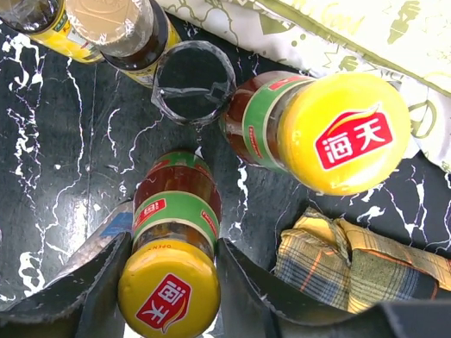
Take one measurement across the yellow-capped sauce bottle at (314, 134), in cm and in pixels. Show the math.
True size ≈ 3.0 cm
Opposite edges: (313, 189), (316, 80)
Size in pixels = √((316 - 313)² + (189 - 80)²) = 109 px
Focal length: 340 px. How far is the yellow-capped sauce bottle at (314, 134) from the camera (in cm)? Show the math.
Distance = focal length · true size / size in pixels = 340 · 3.0 / 109 = 9.4 cm
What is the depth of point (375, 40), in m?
0.21
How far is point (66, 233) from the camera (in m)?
0.31
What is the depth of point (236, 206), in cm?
29.1
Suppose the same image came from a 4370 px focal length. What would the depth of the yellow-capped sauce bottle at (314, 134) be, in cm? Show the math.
Distance = focal length · true size / size in pixels = 4370 · 3.0 / 109 = 120.3 cm
